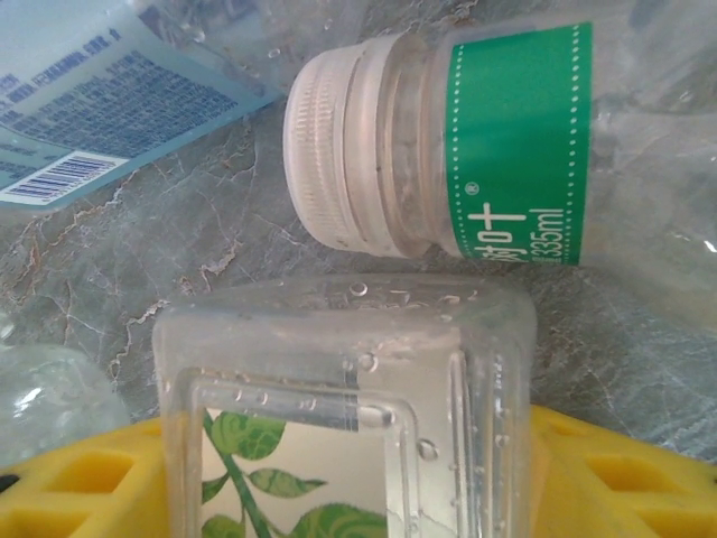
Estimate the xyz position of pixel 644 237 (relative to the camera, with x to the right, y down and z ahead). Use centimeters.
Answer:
(5.5, -0.6, 8.5)

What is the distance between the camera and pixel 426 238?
7.5 centimetres

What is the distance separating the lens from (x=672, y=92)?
0.09 metres

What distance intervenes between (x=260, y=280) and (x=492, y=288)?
62 millimetres

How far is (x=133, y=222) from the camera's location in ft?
0.44

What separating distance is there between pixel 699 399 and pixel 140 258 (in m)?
0.15

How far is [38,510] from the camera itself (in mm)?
57

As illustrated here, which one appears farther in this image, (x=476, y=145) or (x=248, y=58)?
(x=248, y=58)

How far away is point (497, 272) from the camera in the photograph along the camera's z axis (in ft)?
0.33

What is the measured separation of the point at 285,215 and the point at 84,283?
0.08 meters

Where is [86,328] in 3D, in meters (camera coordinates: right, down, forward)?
(-0.091, 0.021, 0.144)

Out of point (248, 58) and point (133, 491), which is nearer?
point (133, 491)

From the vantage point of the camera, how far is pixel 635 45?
8.9cm

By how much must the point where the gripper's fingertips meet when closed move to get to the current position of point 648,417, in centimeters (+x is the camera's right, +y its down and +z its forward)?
(6.1, -0.2, 0.0)

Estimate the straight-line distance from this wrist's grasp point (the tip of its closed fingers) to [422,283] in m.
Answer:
0.04

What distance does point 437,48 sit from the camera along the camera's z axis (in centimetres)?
6.7

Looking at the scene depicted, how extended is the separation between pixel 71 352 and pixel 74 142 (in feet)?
0.28

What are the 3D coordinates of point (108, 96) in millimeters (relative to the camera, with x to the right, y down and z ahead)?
(-50, -33, 84)

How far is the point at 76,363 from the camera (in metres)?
0.15

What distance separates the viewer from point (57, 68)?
7.4 cm

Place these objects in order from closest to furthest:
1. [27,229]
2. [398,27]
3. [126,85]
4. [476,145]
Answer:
[476,145], [126,85], [398,27], [27,229]

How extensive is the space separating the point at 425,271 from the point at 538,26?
0.191 ft

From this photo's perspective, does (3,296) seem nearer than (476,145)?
No

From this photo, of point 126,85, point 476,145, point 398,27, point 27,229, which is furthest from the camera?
point 27,229

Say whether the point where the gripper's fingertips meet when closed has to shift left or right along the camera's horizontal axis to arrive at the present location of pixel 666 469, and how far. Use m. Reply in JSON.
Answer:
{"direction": "right", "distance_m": 0.047}

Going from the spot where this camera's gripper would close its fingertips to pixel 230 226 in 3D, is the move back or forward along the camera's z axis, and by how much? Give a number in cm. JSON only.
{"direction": "forward", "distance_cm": 3.0}

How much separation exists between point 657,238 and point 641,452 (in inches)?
1.56
